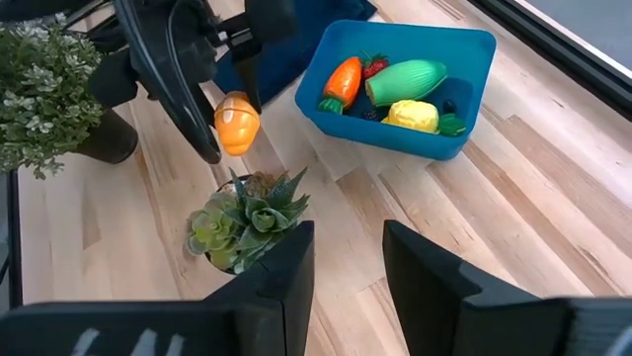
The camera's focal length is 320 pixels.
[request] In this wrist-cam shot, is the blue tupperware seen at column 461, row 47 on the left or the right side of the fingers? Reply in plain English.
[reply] Right for the blue tupperware.
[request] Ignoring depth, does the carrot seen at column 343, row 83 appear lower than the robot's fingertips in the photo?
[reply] No.
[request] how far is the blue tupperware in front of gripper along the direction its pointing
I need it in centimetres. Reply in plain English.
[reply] That'd be 27.2 cm.
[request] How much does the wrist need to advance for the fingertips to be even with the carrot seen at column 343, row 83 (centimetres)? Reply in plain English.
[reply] Looks like 30.2 cm.
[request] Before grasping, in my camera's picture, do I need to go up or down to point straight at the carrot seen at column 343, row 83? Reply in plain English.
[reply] Move up in the image.
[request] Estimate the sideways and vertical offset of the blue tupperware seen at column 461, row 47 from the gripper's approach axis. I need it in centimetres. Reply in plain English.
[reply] It's 13.7 cm to the right and 6.7 cm up in the gripper's frame.
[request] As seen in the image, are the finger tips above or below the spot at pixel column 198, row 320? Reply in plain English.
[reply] In the image, the finger tips are above the spot at pixel column 198, row 320.
